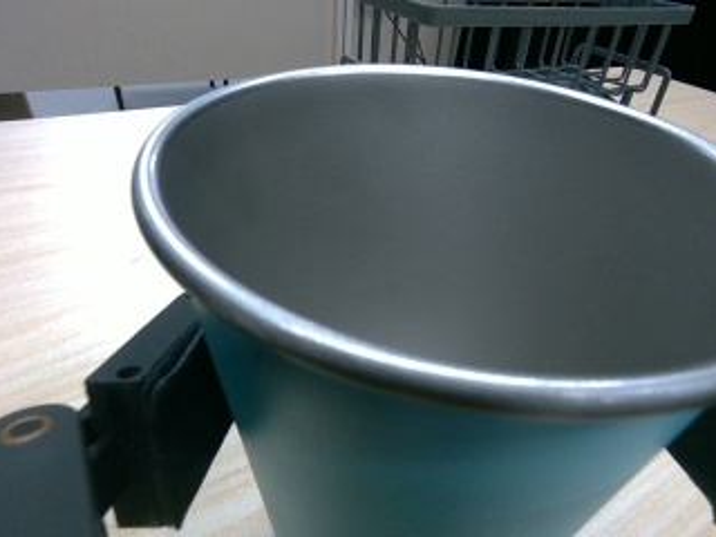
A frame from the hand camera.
Question: How much distance separates the camera from the spot at pixel (558, 350)?
Answer: 9.5 centimeters

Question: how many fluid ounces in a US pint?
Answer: There are 16 US fluid ounces in a US pint.

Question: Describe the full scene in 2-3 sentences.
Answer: A teal cup with a grey metallic interior and rolled silver rim fills most of the frame, with dark gripper fingers on either side of it. Below it is a pale wood-grain tabletop. A grey wire basket or rack sits behind it at the top right, with a plain beige panel at the top left.

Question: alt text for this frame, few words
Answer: Teal metal cup between gripper fingers

Question: Please determine how far apart the spot at pixel (10, 401) and the cup located at (479, 303) are.
Answer: 14.9 centimeters

Question: Going by depth from the camera, is the spot at pixel (394, 323) the nearer one relative to the spot at pixel (242, 363)? Answer yes or no.
Answer: no

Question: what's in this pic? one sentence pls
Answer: A close-up of a teal metal cup with a shiny silver rim between black gripper fingers, over a light wood-look surface.

